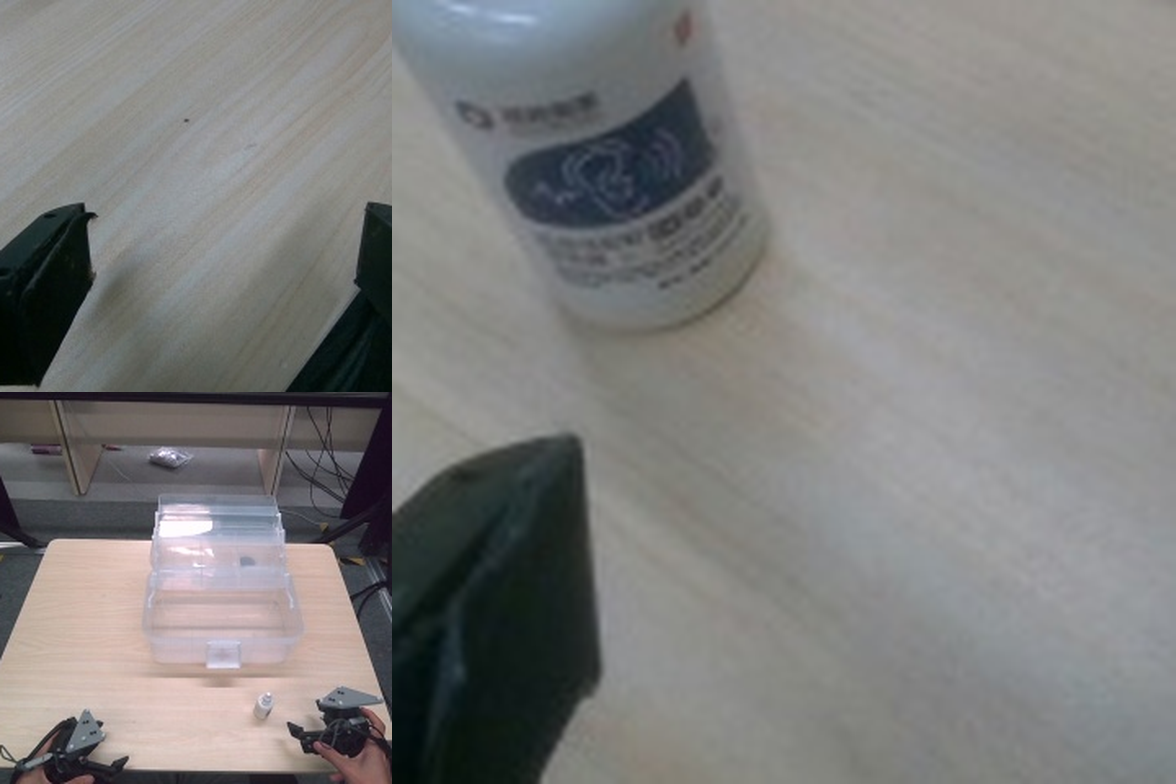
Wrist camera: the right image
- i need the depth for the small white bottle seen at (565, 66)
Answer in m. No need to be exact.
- That's 0.11 metres.
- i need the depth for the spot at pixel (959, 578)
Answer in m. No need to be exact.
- That's 0.13 metres.
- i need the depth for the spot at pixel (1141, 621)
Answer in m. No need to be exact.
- That's 0.13 metres.
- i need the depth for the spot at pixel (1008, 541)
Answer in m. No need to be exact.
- That's 0.13 metres.
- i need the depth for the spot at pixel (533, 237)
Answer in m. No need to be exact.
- That's 0.14 metres.
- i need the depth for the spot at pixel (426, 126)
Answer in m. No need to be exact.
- That's 0.17 metres.
